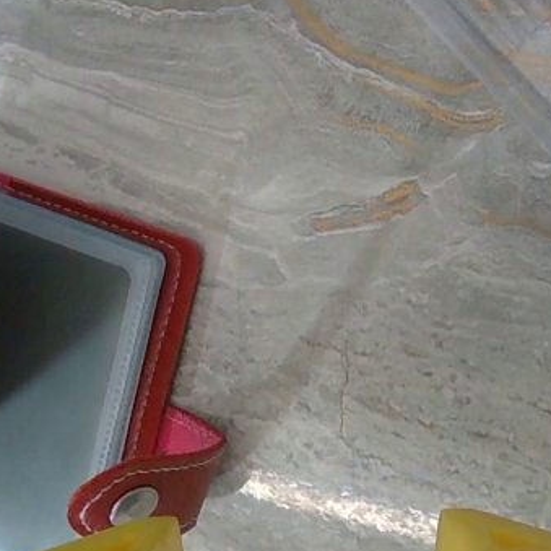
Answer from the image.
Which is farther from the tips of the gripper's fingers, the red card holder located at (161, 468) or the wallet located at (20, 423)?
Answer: wallet
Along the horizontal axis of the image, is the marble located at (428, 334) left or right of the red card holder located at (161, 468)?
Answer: right
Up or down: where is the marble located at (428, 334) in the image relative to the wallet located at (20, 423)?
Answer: up
